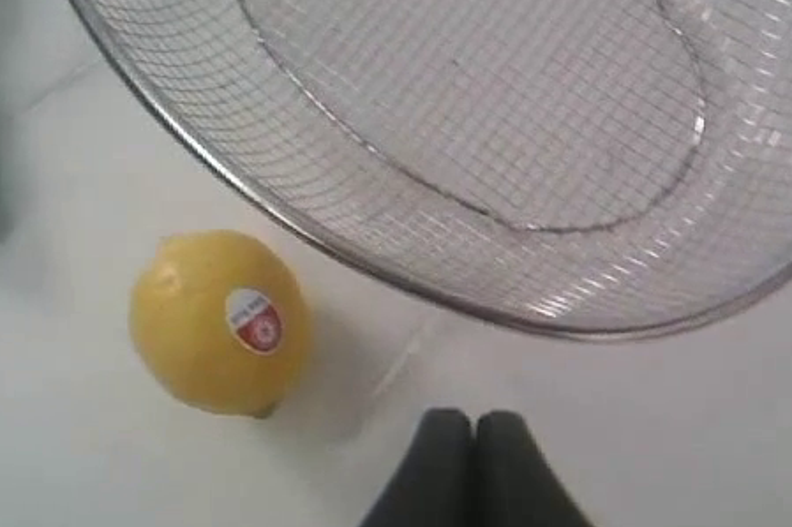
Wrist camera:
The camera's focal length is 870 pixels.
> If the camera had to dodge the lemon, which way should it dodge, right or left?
Right.
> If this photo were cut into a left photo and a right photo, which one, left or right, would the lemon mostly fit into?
Left.
